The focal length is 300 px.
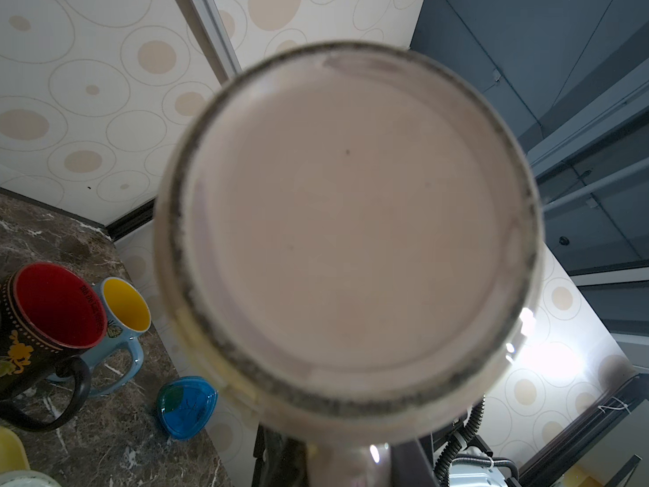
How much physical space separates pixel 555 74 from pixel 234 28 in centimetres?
276.5

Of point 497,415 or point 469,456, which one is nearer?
point 469,456

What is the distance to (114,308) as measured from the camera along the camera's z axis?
46.0cm

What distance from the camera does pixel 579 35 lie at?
77.27 inches

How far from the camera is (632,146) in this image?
81.20 inches

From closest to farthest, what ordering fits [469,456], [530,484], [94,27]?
[469,456] → [94,27] → [530,484]

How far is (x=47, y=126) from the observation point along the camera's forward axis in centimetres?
51.8

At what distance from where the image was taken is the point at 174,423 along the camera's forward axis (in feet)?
1.77

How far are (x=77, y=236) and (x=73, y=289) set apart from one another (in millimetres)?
304

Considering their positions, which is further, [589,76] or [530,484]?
[589,76]

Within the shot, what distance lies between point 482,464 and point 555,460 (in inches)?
19.00

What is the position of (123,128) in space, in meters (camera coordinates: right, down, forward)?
(-0.377, -0.203, 0.594)

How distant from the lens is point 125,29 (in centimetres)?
46.1

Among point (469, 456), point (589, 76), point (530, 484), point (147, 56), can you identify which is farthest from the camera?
point (589, 76)

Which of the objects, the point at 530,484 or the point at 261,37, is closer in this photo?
the point at 261,37

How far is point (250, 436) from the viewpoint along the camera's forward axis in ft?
2.31

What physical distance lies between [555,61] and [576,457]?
2654 millimetres

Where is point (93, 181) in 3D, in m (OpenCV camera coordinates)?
(-0.476, -0.120, 0.655)

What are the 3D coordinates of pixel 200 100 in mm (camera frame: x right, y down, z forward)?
(-250, -273, 631)

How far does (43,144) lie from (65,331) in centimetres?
33.5

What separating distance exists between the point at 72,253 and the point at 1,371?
1.117 ft

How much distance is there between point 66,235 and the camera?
0.60 metres

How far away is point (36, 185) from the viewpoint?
1.938 feet
